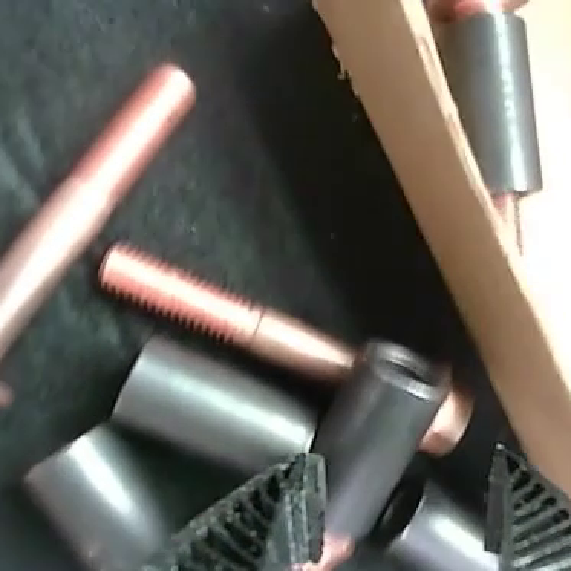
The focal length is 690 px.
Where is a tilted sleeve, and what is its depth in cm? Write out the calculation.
Location: (377, 423)
Endpoints: (325, 515), (415, 353)
Size in pixels = sqrt((415 - 325)^2 + (515 - 353)^2) = 185 px
Actual size ≈ 3.3 cm
Distance = focal length * actual size / size in pixels = 690 * 3.3 / 185 = 12.3 cm
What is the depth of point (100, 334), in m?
0.125
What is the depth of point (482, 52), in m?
0.121
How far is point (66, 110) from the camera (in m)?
0.121
